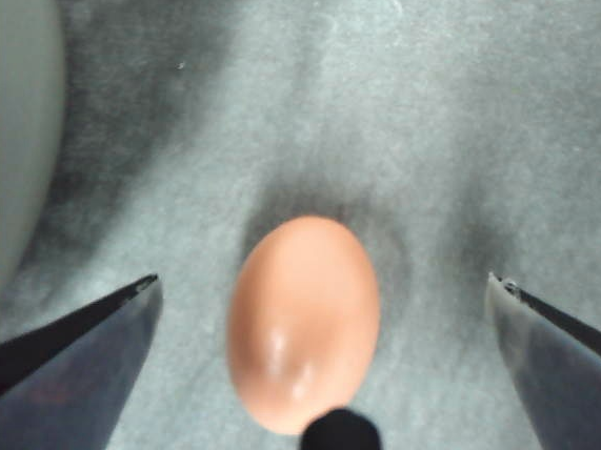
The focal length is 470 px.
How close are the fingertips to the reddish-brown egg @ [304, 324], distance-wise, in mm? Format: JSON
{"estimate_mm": 15}
